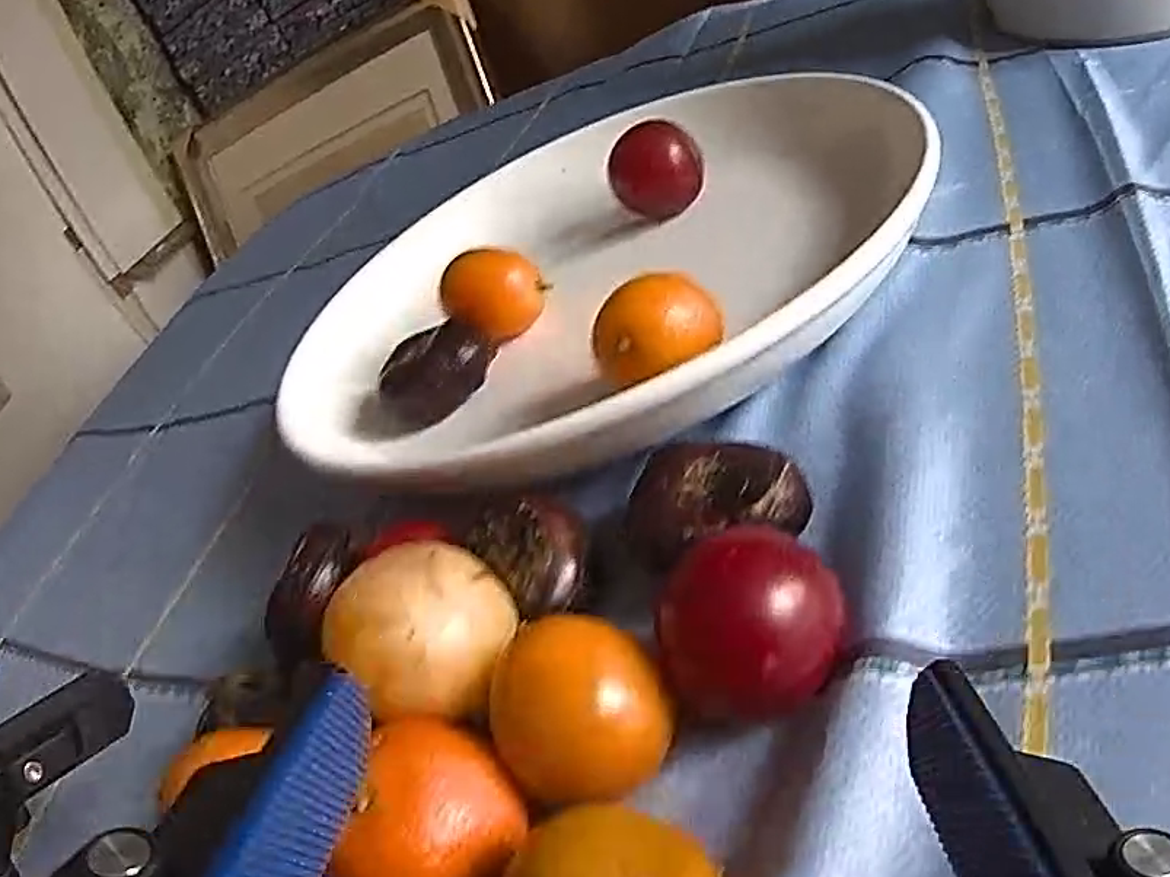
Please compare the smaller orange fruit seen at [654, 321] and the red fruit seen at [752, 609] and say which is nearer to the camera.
red fruit
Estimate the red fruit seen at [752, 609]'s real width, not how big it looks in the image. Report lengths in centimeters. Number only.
3.7
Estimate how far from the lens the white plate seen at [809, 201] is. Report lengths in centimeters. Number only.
32.9
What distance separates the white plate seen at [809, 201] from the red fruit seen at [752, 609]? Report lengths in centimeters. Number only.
20.9
